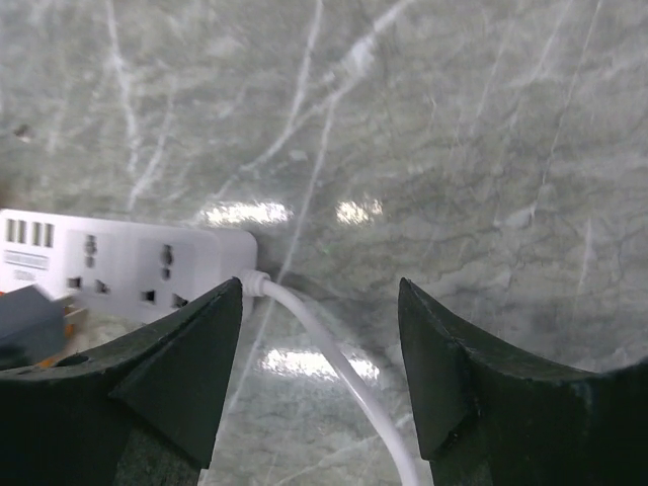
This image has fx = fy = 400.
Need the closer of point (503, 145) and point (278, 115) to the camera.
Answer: point (503, 145)
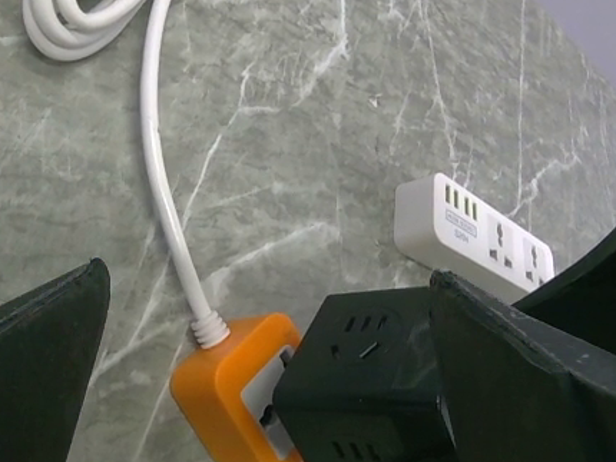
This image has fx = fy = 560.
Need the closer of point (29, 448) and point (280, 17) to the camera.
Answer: point (29, 448)
